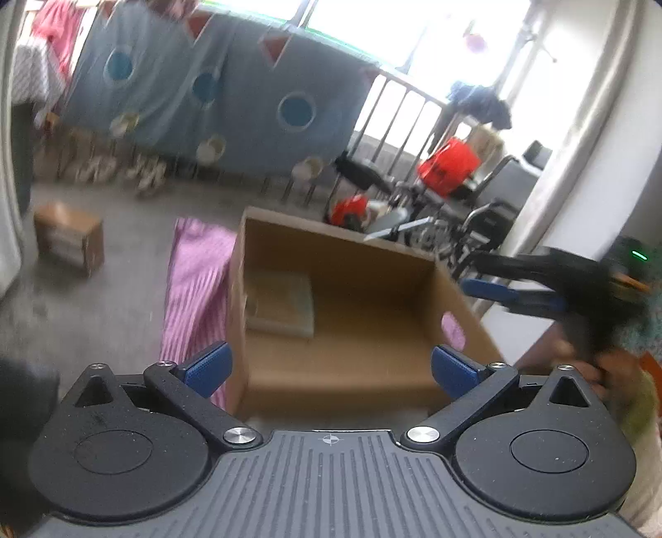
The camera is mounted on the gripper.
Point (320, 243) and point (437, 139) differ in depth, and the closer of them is point (320, 243).
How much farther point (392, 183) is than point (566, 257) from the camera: 126cm.
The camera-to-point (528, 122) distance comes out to 156cm.
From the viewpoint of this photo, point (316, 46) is 127cm away.
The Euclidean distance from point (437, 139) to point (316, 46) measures 93cm.
